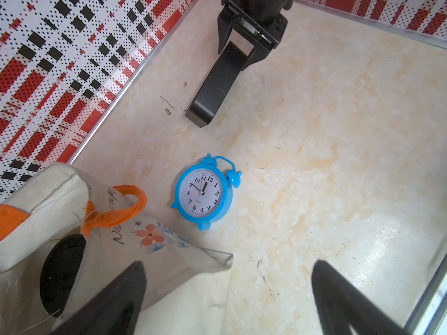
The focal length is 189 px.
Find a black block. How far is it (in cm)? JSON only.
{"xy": [217, 84], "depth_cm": 34.3}
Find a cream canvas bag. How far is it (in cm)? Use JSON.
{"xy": [43, 196], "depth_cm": 21.7}
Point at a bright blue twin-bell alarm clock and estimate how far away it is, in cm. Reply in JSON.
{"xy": [204, 191], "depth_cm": 35.8}
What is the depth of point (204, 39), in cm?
49.1
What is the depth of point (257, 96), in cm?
41.1
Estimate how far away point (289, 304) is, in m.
0.305
